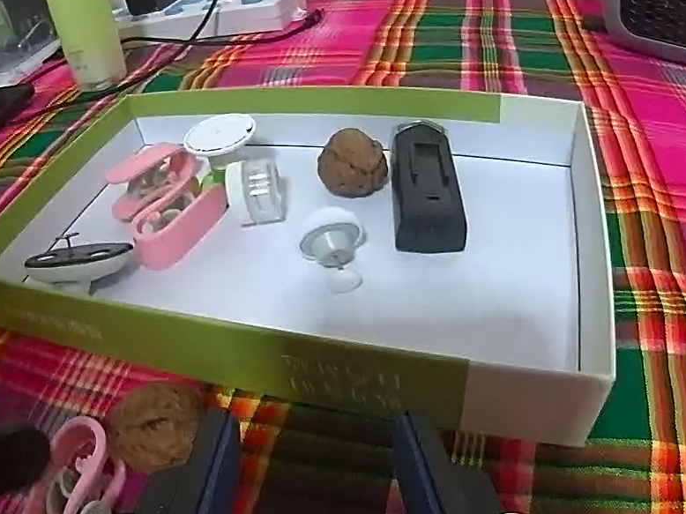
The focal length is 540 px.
(1) I need the width of the walnut at <353, 167>.
Solution: 1.1 inches
(2) Judging from the image, how far is the walnut at <353, 167> from the box at <495, 335>?
Solution: 3.6 inches
